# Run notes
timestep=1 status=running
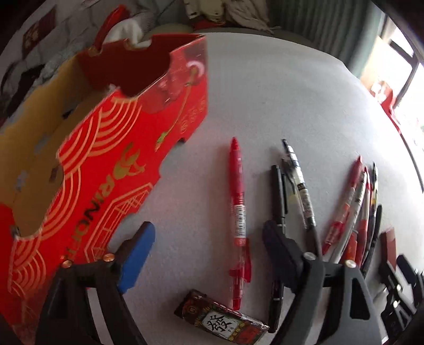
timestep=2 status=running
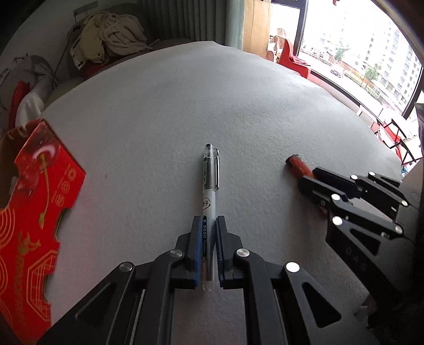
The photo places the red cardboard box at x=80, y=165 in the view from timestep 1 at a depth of 0.06 m.
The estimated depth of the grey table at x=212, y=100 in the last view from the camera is 0.23 m.
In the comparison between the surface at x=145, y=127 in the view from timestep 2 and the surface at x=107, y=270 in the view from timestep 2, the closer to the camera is the surface at x=107, y=270 in the view from timestep 2.
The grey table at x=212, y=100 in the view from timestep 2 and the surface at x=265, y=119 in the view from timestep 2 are 0.09 m apart.
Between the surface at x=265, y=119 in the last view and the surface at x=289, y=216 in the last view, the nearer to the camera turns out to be the surface at x=289, y=216 in the last view.
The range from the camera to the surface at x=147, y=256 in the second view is 0.12 m.
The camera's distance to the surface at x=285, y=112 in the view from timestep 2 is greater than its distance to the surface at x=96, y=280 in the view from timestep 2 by 0.12 m.
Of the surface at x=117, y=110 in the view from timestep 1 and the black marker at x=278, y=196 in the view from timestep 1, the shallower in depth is the surface at x=117, y=110 in the view from timestep 1.
